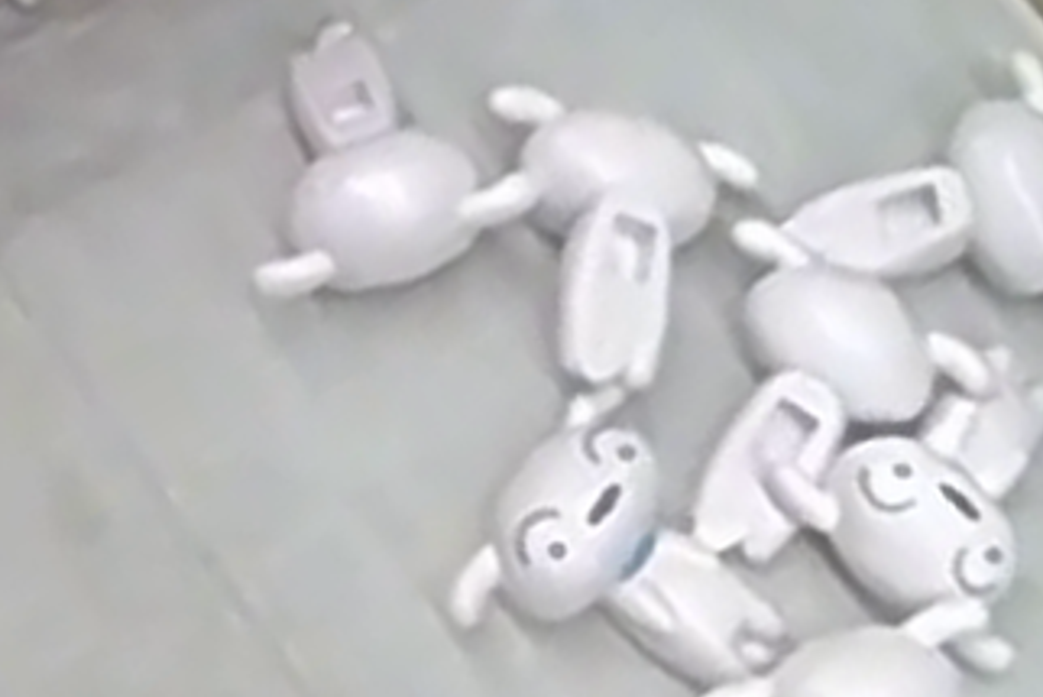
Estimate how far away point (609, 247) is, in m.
0.29
